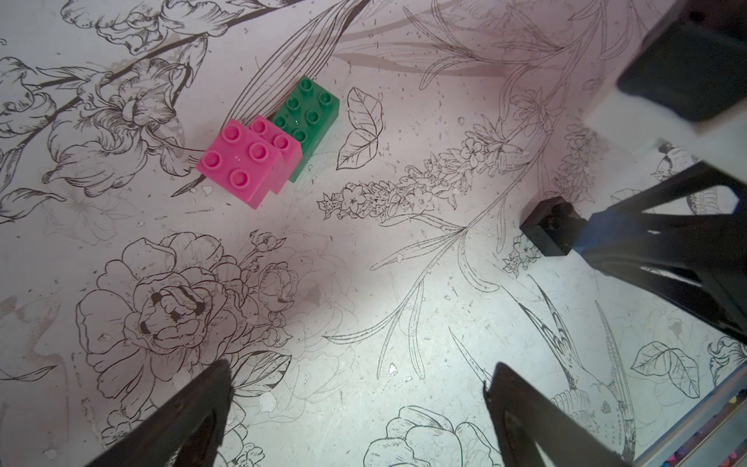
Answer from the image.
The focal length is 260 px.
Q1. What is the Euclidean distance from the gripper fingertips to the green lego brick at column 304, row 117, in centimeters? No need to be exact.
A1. 16 centimeters.

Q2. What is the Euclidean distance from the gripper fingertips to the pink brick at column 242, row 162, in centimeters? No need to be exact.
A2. 11 centimeters.

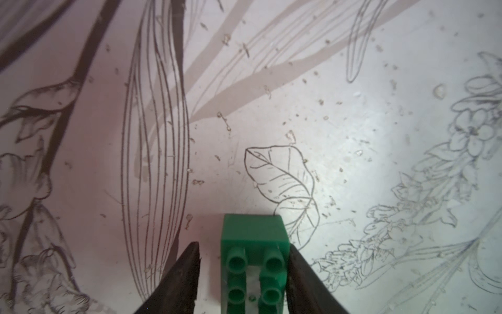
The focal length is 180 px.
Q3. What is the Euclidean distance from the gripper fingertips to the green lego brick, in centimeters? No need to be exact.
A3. 2 centimeters.

